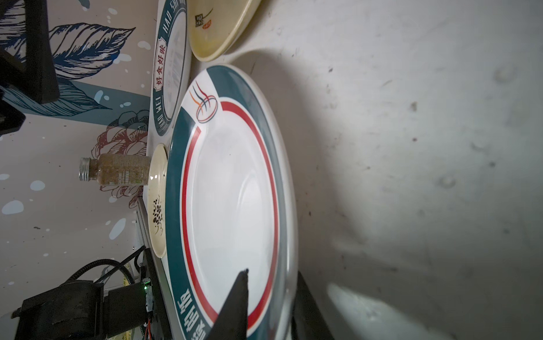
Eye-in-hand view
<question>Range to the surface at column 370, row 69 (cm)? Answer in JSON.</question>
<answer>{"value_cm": 7.3}</answer>
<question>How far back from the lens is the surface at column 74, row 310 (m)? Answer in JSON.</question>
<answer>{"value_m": 0.258}</answer>
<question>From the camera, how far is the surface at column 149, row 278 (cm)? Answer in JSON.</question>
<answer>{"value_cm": 34.6}</answer>
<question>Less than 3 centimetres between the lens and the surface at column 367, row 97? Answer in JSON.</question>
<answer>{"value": false}</answer>
